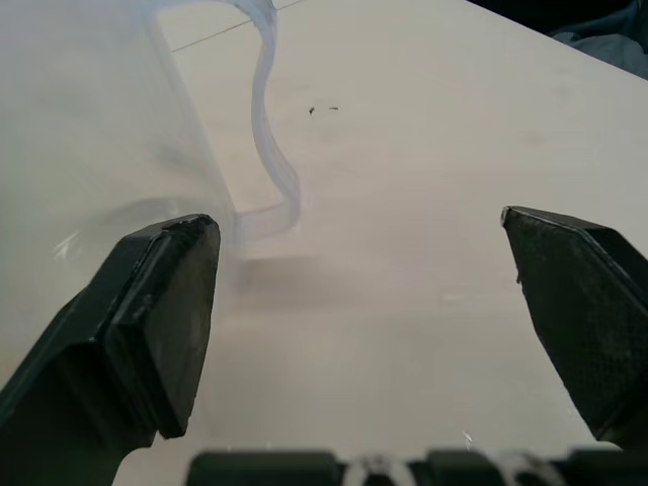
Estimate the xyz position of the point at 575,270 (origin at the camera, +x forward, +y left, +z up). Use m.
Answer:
(0.071, -0.045, -0.006)

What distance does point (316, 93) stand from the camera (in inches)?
9.39

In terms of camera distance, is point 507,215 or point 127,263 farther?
point 507,215

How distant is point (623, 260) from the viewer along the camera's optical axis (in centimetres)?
6.5

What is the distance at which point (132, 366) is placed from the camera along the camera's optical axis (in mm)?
58

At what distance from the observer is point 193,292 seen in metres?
0.076

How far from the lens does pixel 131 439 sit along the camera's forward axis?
6.3 centimetres

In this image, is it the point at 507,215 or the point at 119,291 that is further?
the point at 507,215

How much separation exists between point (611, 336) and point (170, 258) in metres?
0.074

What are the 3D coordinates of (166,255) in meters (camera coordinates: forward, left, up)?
(0.069, 0.027, -0.003)

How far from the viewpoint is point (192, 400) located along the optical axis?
74 millimetres

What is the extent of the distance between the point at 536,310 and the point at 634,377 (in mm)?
25

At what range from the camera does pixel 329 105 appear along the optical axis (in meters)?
0.234

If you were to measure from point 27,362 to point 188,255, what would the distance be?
3.0 centimetres

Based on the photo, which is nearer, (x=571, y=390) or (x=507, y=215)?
(x=571, y=390)

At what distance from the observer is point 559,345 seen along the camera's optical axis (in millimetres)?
76

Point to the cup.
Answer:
(112, 133)

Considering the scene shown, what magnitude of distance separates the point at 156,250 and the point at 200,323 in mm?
20
